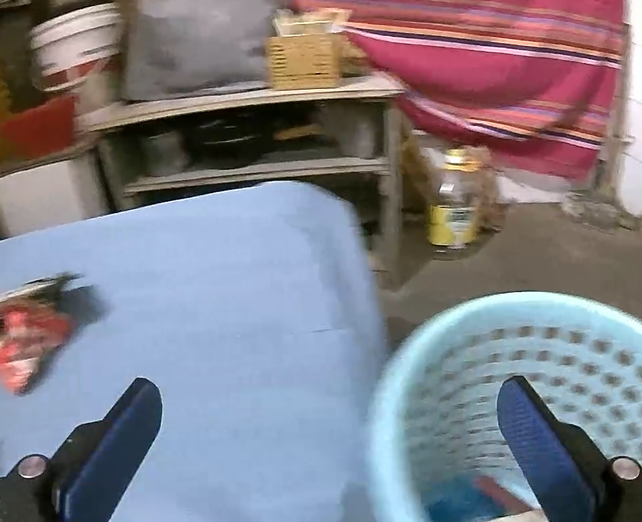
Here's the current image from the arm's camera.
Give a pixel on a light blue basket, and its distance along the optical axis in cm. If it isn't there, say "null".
column 558, row 323, 28.2 cm
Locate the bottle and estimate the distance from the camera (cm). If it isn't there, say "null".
column 452, row 206, 117.8 cm
